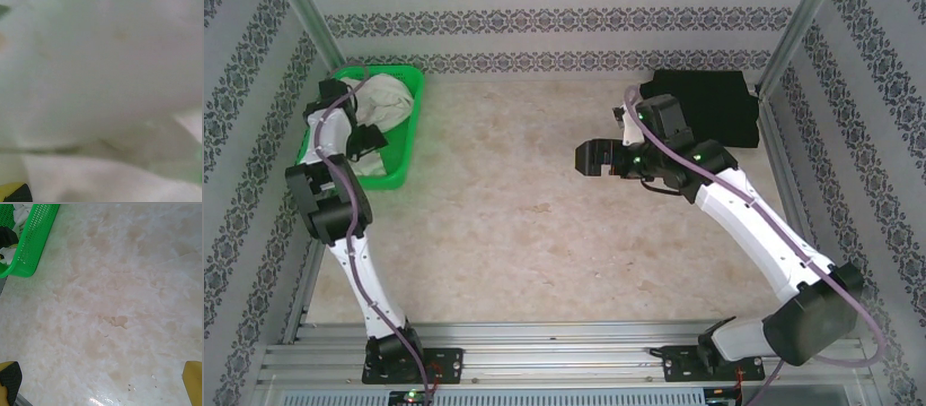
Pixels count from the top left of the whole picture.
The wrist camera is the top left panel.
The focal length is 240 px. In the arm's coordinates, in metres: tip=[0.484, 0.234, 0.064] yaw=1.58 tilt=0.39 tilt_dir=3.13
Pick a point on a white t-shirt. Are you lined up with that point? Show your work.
White t-shirt: pixel (126, 72)
Going straight down, the gripper lands at: (136, 196)
Error right in the image ≈ -0.004 m
Error up in the image ≈ 0.049 m
Image right, in the arm's axes = (cos(yaw), sin(yaw)) = (cos(1.58), sin(1.58)) = (-0.009, 1.000)
Image up, in the arm's axes = (-sin(yaw), cos(yaw)) = (-1.000, -0.009)
Move = error right * image right + error up * image up = -0.004 * (-0.009, 1.000) + 0.049 * (-1.000, -0.009) = (-0.049, -0.004) m
Target = tip + move = (0.484, 0.234) + (-0.049, -0.004) = (0.435, 0.230) m
Length of the move = sqrt((-0.049)^2 + (-0.004)^2) = 0.049 m
Lined up (within 0.02 m)? 0.049 >= 0.02, so no
